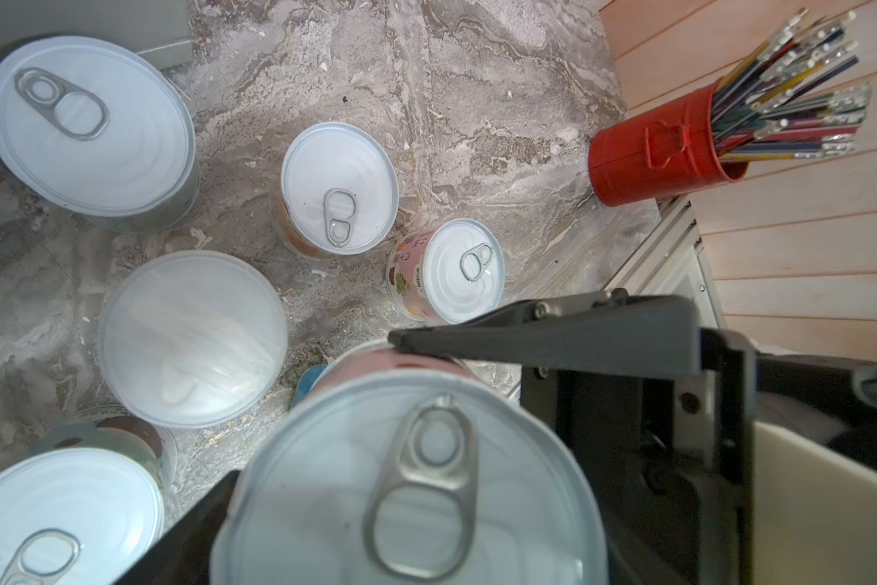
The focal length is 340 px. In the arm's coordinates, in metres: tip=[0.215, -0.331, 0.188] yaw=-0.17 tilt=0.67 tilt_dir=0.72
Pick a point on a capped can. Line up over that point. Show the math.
Capped can: pixel (191, 335)
Spot straight below the gripper: (390, 487)
Offset right in the image ~ -0.053 m
Offset up in the image ~ 0.035 m
Image right, in the arm's axes = (cos(yaw), sin(yaw)) = (cos(-0.17), sin(-0.17)) = (0.986, -0.169)
Image up, in the arm's axes = (-sin(yaw), cos(yaw)) = (0.169, 0.986)
Move = offset right * image right + offset up * image up = -0.053 * (0.986, -0.169) + 0.035 * (0.169, 0.986) = (-0.046, 0.043) m
Goal = tip + move = (0.215, -0.331) + (-0.046, 0.043) = (0.169, -0.288) m
Distance to move = sqrt((-0.046)**2 + 0.043**2) = 0.063 m
Lined up before the move (within 0.02 m)? 0.063 >= 0.02, so no
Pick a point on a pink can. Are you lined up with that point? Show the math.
Pink can: pixel (406, 477)
Spot straight below the gripper: (390, 487)
Offset right in the image ~ -0.010 m, ignoring height (the point only appears right of the landing spot because of the viewpoint)
Offset up in the image ~ 0.017 m
Image right, in the arm's axes = (cos(yaw), sin(yaw)) = (cos(-0.17), sin(-0.17)) = (0.986, -0.169)
Image up, in the arm's axes = (-sin(yaw), cos(yaw)) = (0.169, 0.986)
Move = offset right * image right + offset up * image up = -0.010 * (0.986, -0.169) + 0.017 * (0.169, 0.986) = (-0.007, 0.018) m
Goal = tip + move = (0.215, -0.331) + (-0.007, 0.018) = (0.208, -0.313) m
Distance to move = sqrt((-0.007)**2 + 0.018**2) = 0.019 m
Lined up (within 0.02 m)? 0.019 < 0.02, so yes
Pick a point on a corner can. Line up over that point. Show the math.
Corner can: pixel (91, 129)
Spot straight below the gripper: (390, 487)
Offset right in the image ~ -0.095 m
Offset up in the image ~ 0.123 m
Image right, in the arm's axes = (cos(yaw), sin(yaw)) = (cos(-0.17), sin(-0.17)) = (0.986, -0.169)
Image up, in the arm's axes = (-sin(yaw), cos(yaw)) = (0.169, 0.986)
Move = offset right * image right + offset up * image up = -0.095 * (0.986, -0.169) + 0.123 * (0.169, 0.986) = (-0.073, 0.137) m
Goal = tip + move = (0.215, -0.331) + (-0.073, 0.137) = (0.142, -0.194) m
Distance to move = sqrt((-0.073)**2 + 0.137**2) = 0.155 m
Lined up before the move (within 0.02 m)? 0.155 >= 0.02, so no
